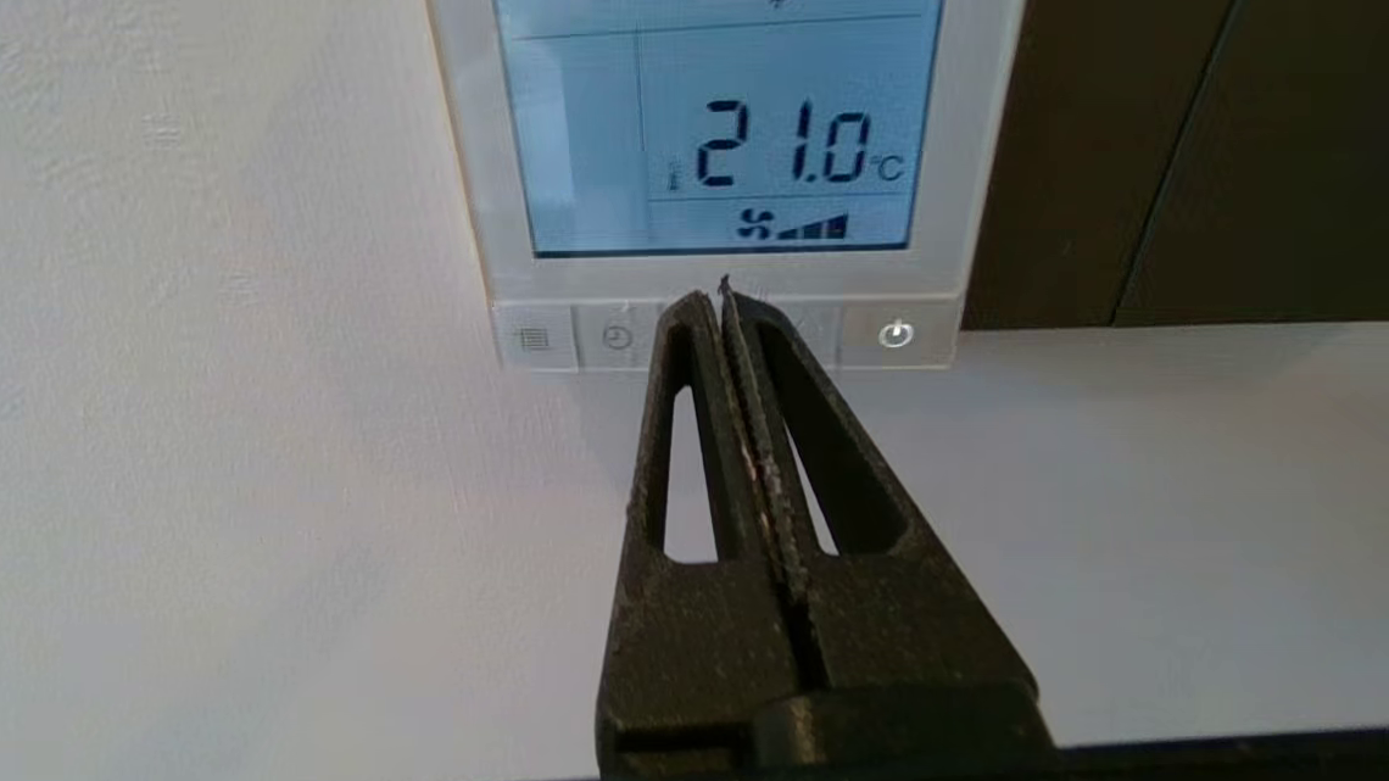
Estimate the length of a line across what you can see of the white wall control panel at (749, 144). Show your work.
Actual span: about 8.6 cm
Edges: (455, 144), (997, 144)
Apparent span = 997 - 455 = 542 px
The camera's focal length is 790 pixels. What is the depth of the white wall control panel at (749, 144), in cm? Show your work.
Depth = focal length * actual span / apparent span = 790 * 8.6 / 542 = 12.5 cm
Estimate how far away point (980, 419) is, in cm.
17.2
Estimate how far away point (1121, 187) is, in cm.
12.9
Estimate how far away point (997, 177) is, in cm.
12.9
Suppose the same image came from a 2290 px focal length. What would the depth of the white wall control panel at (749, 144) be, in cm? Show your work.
Depth = focal length * actual span / apparent span = 2290 * 8.6 / 542 = 36.3 cm
